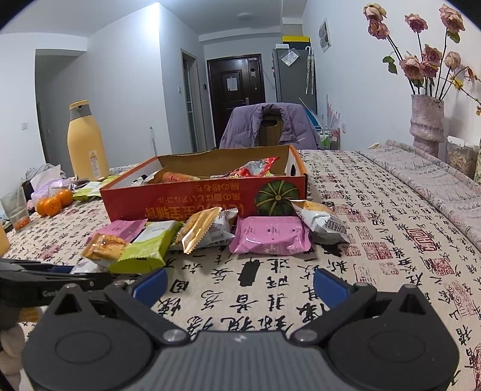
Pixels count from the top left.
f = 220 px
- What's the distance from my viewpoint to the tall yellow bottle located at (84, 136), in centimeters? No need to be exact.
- 59 centimeters.
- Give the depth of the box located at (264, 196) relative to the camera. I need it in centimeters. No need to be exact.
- 29 centimeters.
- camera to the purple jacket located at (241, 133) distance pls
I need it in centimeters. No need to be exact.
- 125 centimeters.
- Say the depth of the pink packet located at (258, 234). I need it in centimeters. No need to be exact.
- 25 centimeters.
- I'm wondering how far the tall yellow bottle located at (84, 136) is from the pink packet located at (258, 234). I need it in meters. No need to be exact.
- 0.71 meters.
